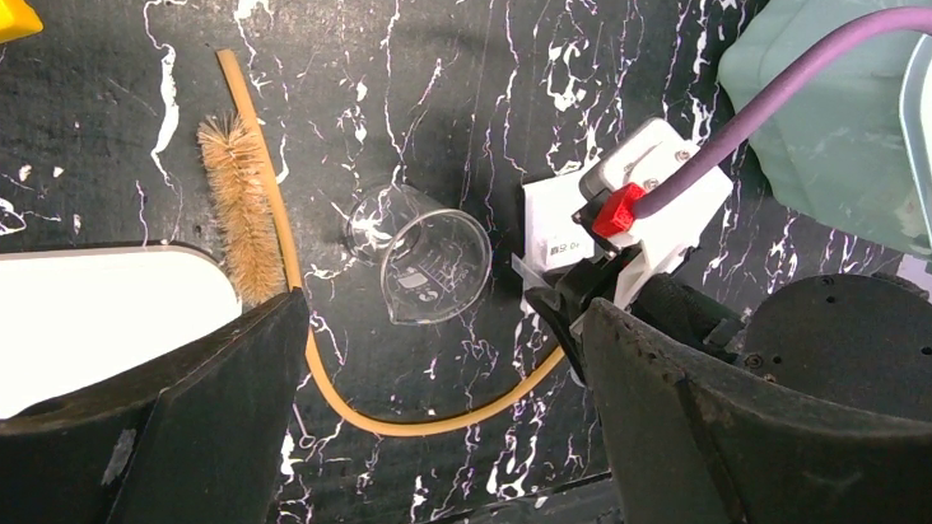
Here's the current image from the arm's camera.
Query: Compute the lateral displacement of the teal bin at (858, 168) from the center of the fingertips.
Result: 262 mm to the right
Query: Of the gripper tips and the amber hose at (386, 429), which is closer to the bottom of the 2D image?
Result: the amber hose at (386, 429)
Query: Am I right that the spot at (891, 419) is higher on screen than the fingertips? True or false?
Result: false
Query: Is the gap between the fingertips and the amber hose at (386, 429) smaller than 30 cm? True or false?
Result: true
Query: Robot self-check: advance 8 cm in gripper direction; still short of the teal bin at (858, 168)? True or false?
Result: true
